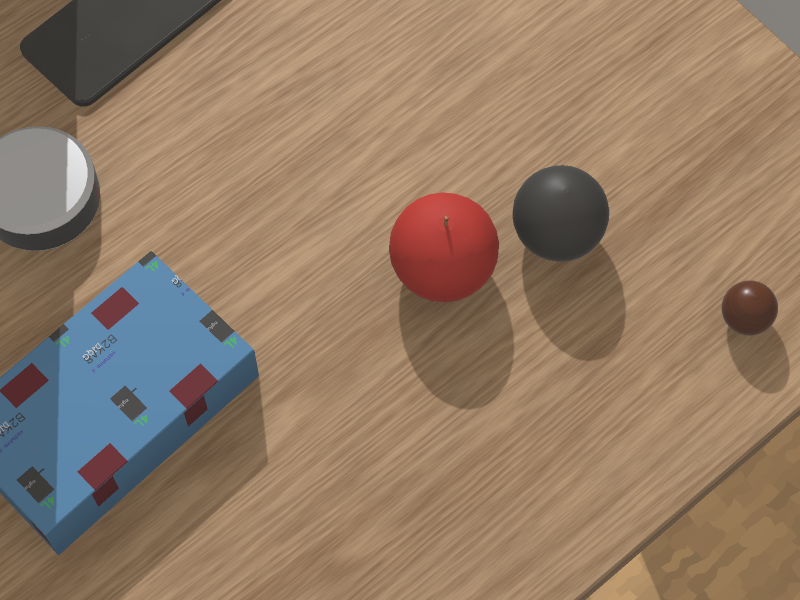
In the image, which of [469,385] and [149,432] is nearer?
[149,432]

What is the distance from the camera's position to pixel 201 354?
1047mm

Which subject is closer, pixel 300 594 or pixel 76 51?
pixel 300 594

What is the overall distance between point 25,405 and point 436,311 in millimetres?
285

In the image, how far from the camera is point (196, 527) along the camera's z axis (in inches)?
41.28

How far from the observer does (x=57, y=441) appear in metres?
1.021

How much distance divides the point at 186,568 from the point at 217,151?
1.013 feet

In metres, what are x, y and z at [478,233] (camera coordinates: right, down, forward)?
(0.052, -0.044, 1.068)

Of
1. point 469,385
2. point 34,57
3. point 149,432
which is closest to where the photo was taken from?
point 149,432

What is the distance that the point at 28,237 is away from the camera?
1.105 metres

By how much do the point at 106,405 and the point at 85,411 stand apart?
0.54 inches

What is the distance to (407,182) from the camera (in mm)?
1156

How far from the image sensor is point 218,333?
1.053m

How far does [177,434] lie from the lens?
105.0 cm

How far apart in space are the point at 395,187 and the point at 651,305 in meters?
0.201

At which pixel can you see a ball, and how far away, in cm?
(560, 213), 107.6 cm

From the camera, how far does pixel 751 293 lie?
1081mm

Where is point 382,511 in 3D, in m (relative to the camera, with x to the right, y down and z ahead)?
(-0.012, 0.139, 1.055)
